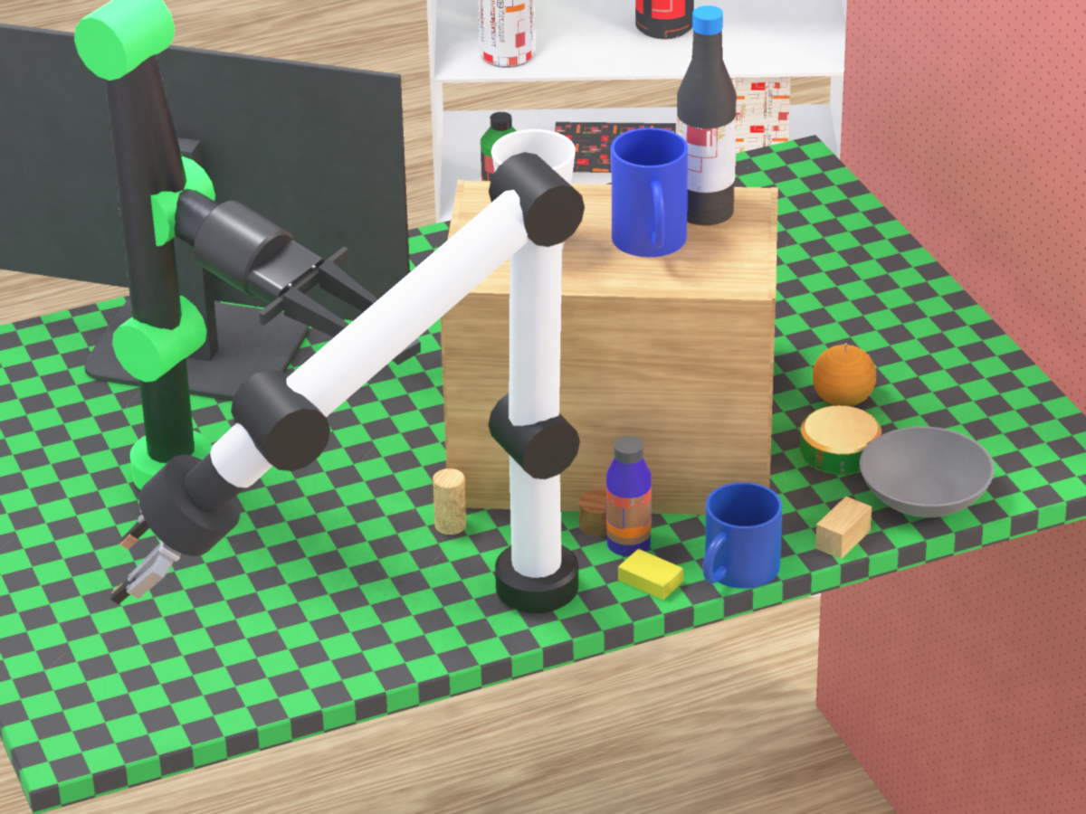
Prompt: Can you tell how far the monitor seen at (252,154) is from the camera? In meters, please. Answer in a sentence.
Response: The monitor seen at (252,154) sits about 3.46 m away.

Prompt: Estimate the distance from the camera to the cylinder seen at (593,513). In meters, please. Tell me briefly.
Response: 3.34 m from the camera.

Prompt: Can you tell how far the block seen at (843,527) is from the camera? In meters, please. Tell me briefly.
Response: 3.31 m or so.

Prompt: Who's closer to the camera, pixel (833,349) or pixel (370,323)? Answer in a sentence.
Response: I'd say pixel (370,323).

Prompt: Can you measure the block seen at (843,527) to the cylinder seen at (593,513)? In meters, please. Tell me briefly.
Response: ~0.26 m

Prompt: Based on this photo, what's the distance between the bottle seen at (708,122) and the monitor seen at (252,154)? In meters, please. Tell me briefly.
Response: ~0.51 m

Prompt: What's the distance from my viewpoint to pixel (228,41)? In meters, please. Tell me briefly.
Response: 6.16 m from the camera.

